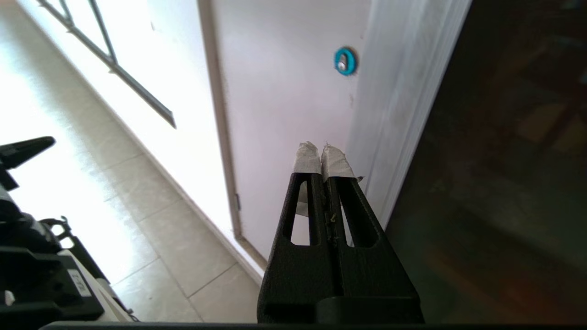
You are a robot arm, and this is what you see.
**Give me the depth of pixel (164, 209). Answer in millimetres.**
Somewhere near 1757mm.

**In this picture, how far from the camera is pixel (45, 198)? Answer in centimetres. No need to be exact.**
Its depth is about 183cm.

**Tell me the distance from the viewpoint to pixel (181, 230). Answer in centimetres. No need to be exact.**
Somewhere near 165cm.

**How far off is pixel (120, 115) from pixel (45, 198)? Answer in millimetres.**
Estimated: 677mm.

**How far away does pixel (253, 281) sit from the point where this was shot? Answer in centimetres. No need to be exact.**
The depth is 143cm.

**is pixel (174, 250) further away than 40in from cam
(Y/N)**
Y

